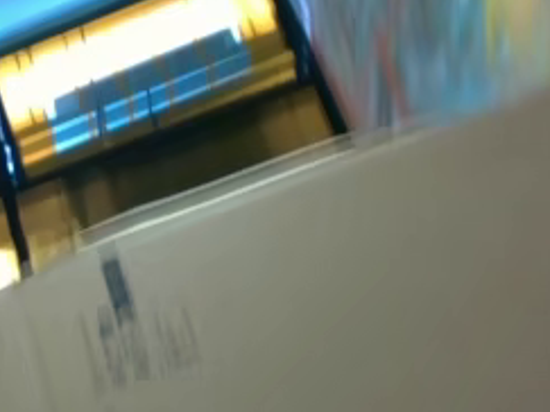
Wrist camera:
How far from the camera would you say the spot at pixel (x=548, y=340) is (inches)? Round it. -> about 27 inches
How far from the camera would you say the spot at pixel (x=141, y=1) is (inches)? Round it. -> about 109 inches
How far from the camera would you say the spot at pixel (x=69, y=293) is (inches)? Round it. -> about 28 inches
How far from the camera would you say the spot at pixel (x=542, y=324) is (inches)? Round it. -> about 27 inches
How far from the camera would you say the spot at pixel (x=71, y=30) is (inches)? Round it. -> about 108 inches
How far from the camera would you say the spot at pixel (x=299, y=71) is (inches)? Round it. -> about 106 inches
